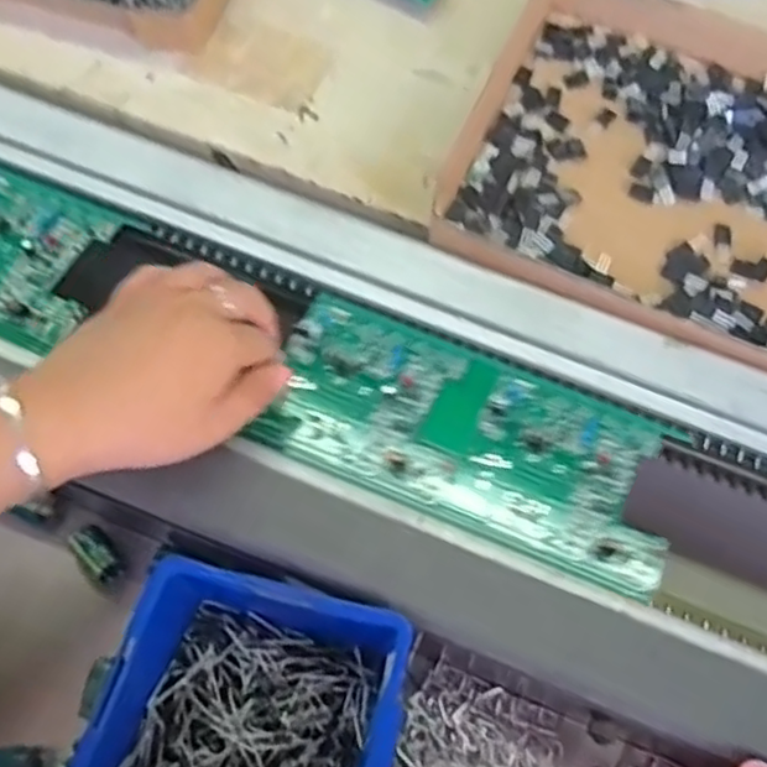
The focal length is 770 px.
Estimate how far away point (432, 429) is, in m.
0.395
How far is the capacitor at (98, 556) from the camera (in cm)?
38.5
